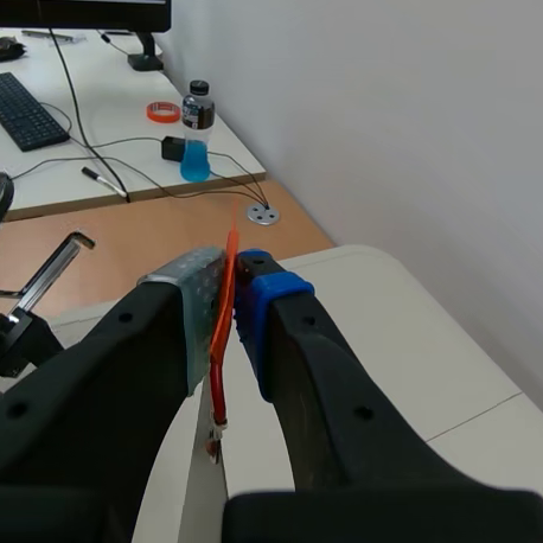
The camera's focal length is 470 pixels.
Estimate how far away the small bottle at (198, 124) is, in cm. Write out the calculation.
True span ~ 22.0 cm
Edges: (197, 180), (199, 81)
Apparent span = sqrt((199 - 197)**2 + (180 - 81)**2) = 99 px
Distance from the camera = focal length * true span / apparent span = 470 * 22.0 / 99 = 104.4 cm
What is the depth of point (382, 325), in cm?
54.3
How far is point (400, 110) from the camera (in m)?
0.745
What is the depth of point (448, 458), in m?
0.431
